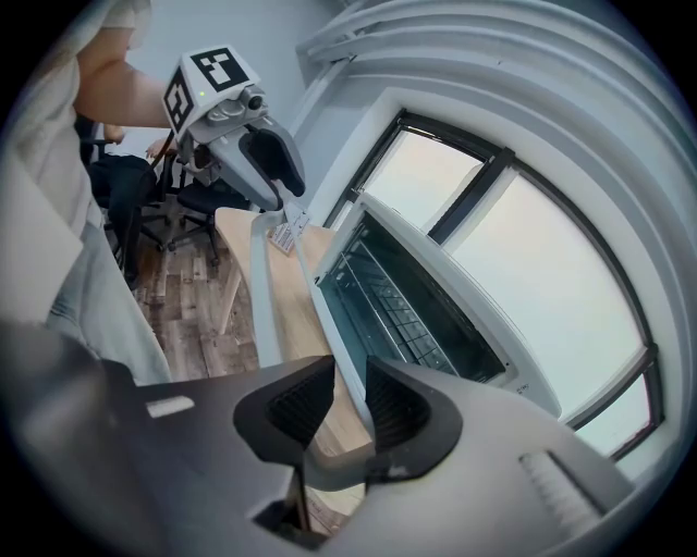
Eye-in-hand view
what is distance of the pale door handle near column 259, row 294 to the camera
It's about 0.132 m away.
Is the spot at column 323, row 349 nearer the camera than the spot at column 232, row 236, or is it the reverse?
Should be the spot at column 323, row 349.
Is the gap between the camera and the spot at column 342, row 202 smaller than 1.8 m? True or false?
True.
Next: the spot at column 455, row 155 or the spot at column 302, row 307, which is closer to the camera?
That's the spot at column 302, row 307.
What is the distance between the camera and the spot at column 428, row 220?
Maybe 1.056 m.
Estimate, in the real 3D scene, the distance from the pale door handle near column 259, row 294 to the spot at column 232, row 236.
It's about 0.378 m.
Given 0.3 m, is the spot at column 293, row 190 nearer the camera than that? True or false?
True.
